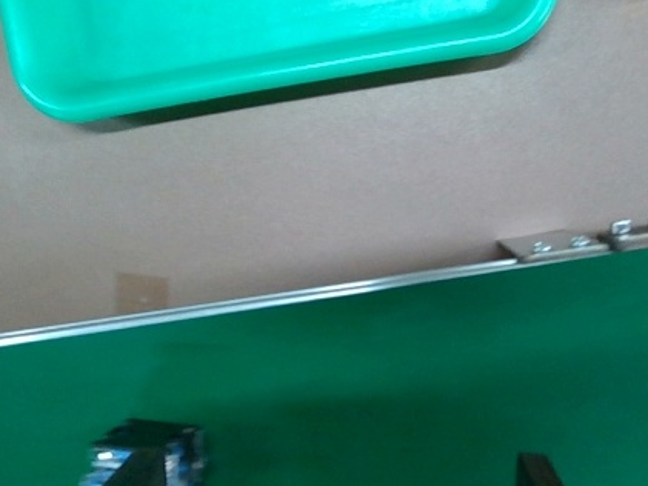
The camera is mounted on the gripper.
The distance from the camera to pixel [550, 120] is 11 in.
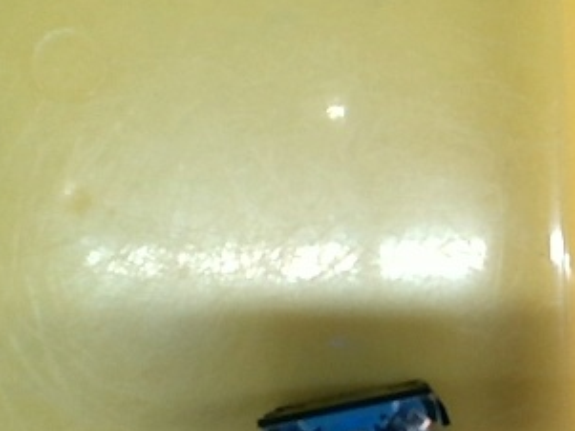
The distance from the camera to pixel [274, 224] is 7 in.
